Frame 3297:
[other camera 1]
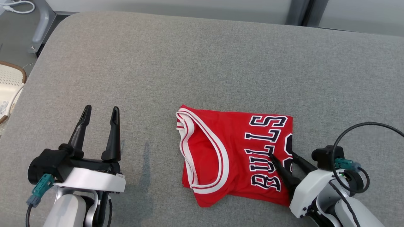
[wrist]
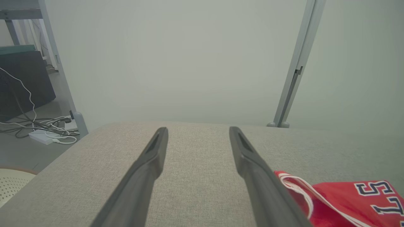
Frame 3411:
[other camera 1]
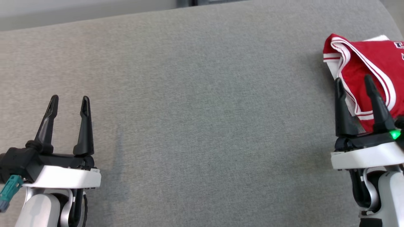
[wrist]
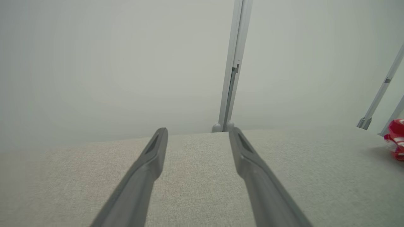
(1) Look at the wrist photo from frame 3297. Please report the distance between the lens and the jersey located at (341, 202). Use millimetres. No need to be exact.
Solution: 181 mm
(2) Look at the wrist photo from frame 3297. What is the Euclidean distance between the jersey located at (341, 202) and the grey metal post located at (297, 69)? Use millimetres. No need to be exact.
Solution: 605 mm
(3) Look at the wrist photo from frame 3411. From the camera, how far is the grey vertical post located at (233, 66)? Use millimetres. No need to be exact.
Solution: 627 mm
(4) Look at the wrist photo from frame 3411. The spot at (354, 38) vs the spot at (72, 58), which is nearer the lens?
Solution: The spot at (72, 58)
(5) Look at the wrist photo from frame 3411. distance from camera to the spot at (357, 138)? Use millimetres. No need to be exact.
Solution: 431 mm
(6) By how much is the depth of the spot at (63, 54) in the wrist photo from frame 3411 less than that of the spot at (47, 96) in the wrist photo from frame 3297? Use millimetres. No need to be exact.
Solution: 724 mm
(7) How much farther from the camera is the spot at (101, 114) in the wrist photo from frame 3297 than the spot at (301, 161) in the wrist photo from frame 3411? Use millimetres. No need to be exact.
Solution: 446 mm
